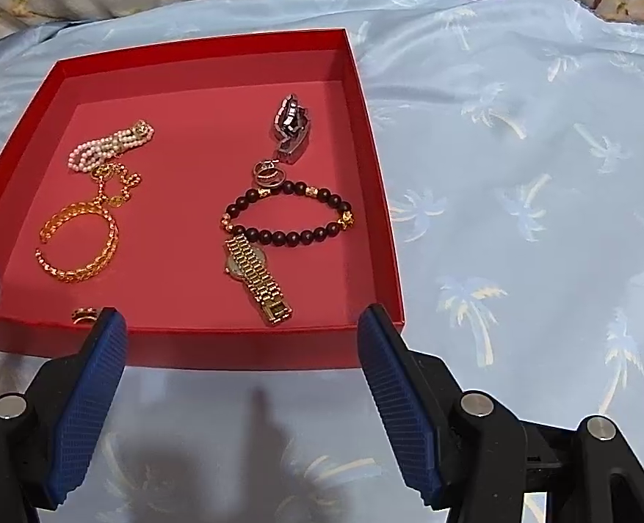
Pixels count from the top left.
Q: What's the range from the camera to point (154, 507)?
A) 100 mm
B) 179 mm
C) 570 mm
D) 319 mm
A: B
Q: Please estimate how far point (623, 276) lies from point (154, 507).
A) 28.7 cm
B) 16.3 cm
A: A
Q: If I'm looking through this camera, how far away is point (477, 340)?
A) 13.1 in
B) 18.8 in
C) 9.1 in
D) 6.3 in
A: C
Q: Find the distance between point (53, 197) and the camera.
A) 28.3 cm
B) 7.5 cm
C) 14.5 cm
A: A
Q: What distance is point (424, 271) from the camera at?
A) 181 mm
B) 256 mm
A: B
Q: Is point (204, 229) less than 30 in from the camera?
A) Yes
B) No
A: A
